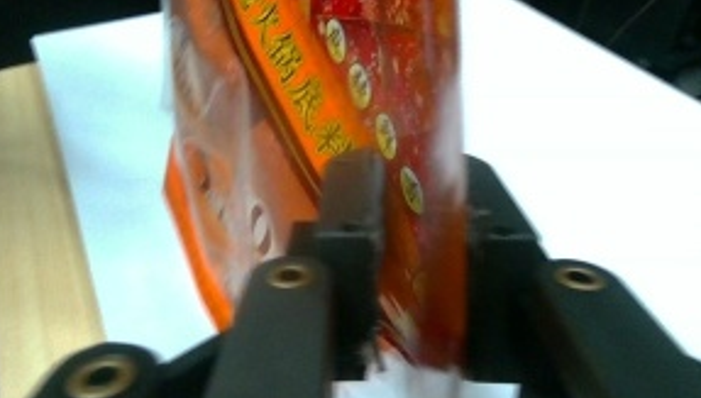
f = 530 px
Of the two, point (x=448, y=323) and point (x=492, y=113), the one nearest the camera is point (x=448, y=323).
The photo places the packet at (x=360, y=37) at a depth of 9.4 cm.
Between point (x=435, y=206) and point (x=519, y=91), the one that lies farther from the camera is point (x=519, y=91).
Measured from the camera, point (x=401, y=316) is 9.0 cm away.
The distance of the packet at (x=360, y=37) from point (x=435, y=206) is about 3.5 cm.
